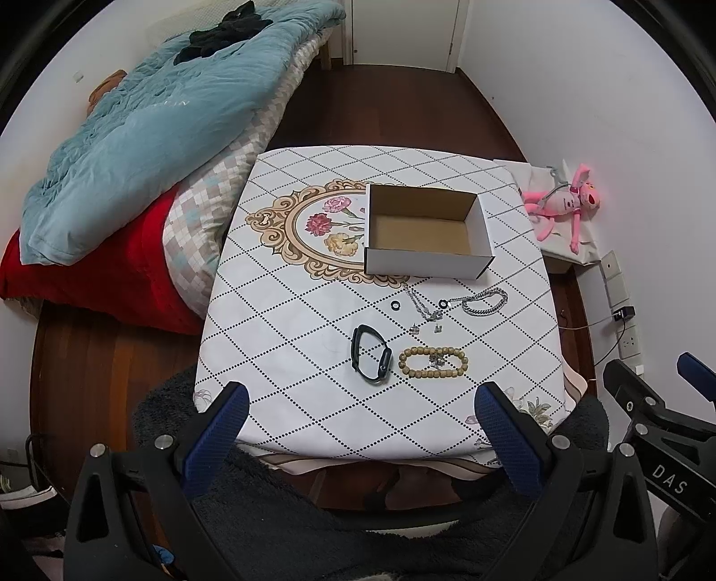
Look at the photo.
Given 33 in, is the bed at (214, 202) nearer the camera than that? yes
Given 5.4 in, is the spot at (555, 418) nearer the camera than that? no
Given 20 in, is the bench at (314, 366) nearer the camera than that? yes
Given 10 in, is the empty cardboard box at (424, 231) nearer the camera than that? no
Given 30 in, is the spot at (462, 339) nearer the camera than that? yes
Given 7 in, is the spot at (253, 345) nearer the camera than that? no
